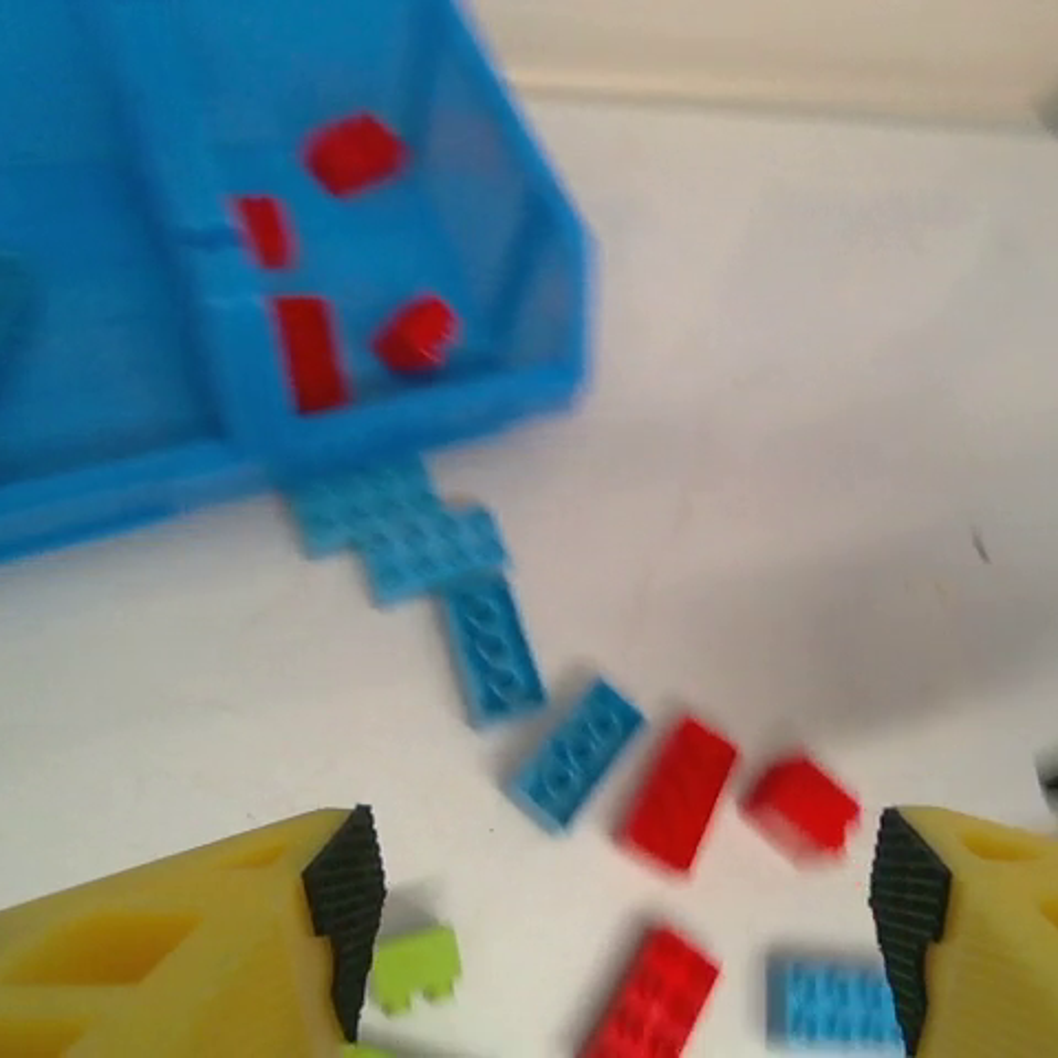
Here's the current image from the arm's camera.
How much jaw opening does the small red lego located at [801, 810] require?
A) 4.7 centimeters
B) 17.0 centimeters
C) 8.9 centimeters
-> A)
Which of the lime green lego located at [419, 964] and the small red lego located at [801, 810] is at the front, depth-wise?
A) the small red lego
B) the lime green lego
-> B)
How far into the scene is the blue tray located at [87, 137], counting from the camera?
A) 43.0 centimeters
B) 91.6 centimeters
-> A)
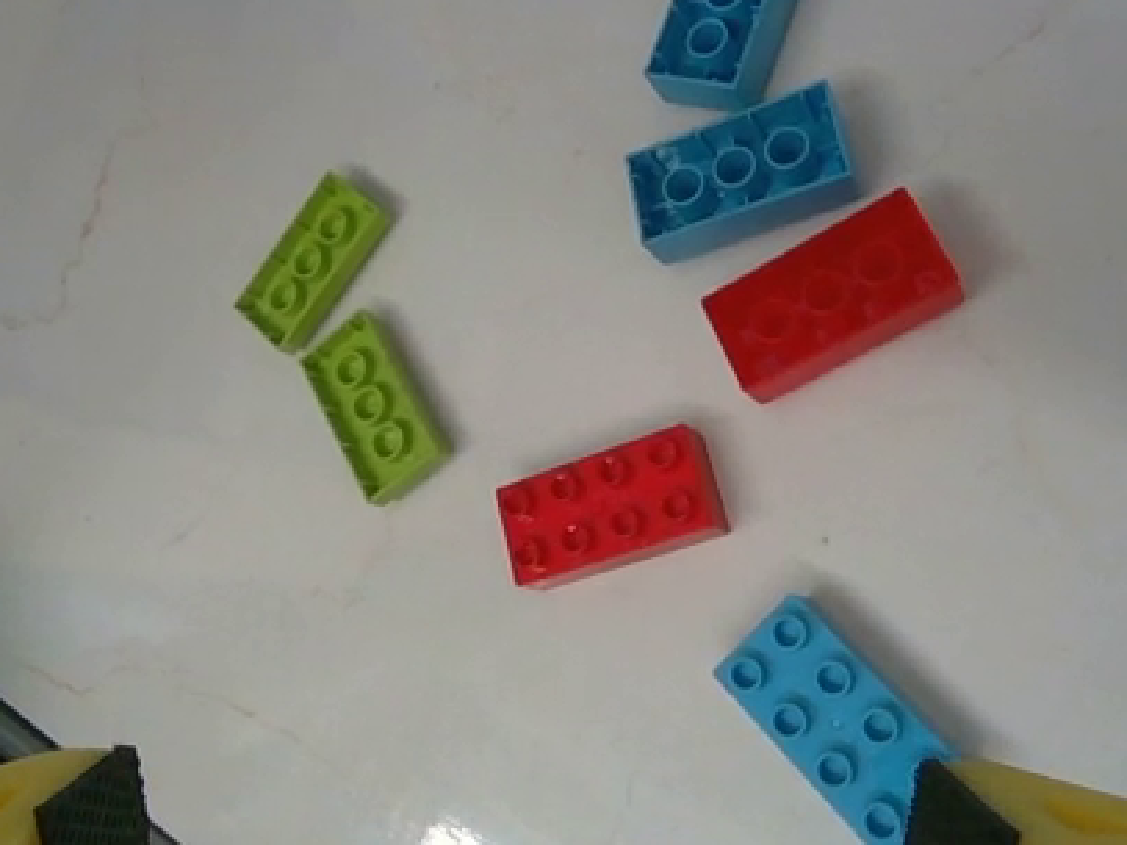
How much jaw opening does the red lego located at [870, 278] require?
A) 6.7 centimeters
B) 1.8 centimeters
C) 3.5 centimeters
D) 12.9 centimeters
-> C)
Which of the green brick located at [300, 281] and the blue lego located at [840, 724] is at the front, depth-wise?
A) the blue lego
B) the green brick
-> A)
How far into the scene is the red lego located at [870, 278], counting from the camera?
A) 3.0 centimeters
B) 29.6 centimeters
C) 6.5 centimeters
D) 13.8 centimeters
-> B)
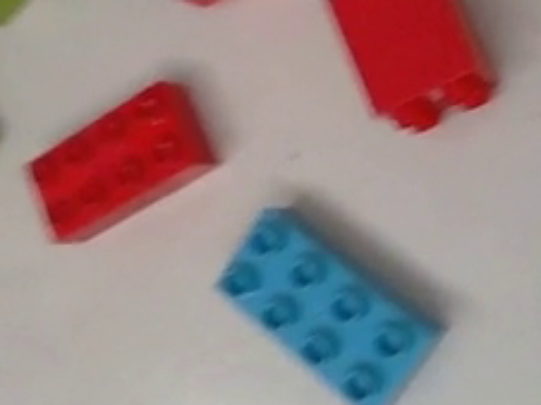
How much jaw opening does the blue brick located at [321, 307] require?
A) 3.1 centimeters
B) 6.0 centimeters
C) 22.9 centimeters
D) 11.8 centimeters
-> A)
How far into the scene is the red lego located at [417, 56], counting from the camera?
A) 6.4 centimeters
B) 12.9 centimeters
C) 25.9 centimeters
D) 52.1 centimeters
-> C)
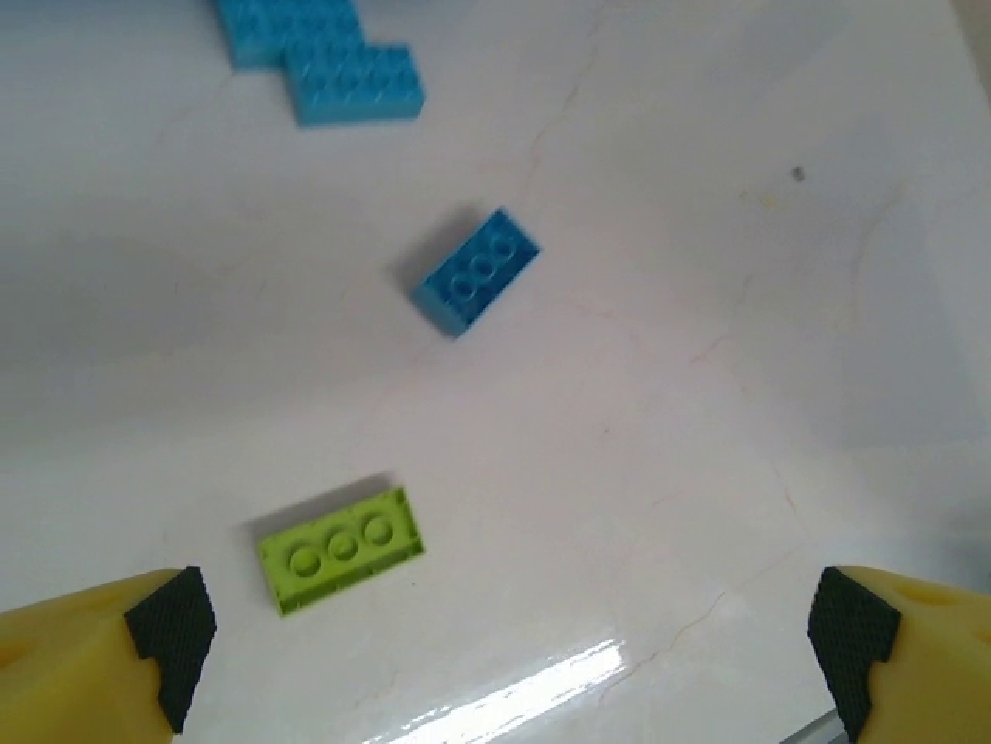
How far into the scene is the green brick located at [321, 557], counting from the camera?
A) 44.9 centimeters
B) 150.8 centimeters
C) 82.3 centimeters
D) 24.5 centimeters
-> D)
